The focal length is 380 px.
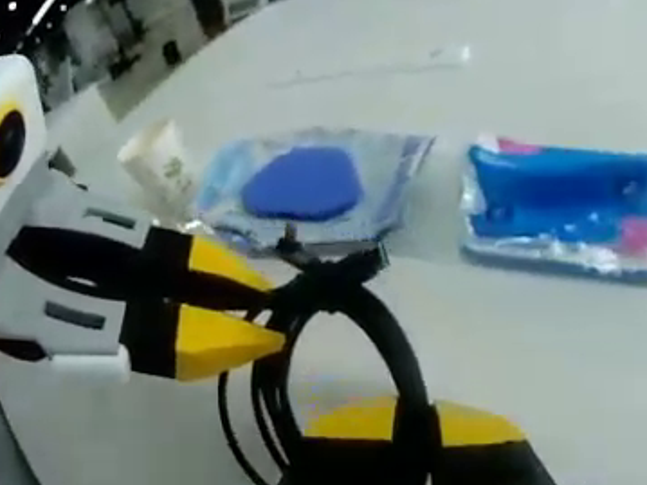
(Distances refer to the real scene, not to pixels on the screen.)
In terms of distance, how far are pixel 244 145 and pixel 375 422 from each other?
1.089 ft

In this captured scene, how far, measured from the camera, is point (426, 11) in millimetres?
536

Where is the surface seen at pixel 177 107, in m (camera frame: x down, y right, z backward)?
(-0.239, -0.278, -0.638)

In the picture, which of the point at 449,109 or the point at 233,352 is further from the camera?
the point at 449,109

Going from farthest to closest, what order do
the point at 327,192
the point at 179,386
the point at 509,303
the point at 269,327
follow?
1. the point at 327,192
2. the point at 179,386
3. the point at 509,303
4. the point at 269,327

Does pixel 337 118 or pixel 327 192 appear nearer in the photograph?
pixel 327 192

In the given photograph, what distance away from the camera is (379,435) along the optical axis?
0.082 metres

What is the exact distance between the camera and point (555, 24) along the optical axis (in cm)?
38.4

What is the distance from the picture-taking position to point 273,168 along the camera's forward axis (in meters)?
0.337

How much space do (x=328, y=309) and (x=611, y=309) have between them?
150 millimetres

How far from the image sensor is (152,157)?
0.338 m

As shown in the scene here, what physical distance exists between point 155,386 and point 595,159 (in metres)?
0.335

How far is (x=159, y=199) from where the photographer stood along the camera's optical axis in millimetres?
379

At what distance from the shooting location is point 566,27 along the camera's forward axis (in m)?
0.370

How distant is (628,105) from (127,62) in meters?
5.869

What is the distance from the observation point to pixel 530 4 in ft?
1.487

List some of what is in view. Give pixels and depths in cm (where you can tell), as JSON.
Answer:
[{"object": "cable", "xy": [370, 332]}, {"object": "blue pouch", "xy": [568, 210], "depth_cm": 19.6}]

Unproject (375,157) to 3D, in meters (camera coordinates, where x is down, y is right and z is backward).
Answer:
(-0.067, 0.040, -0.297)
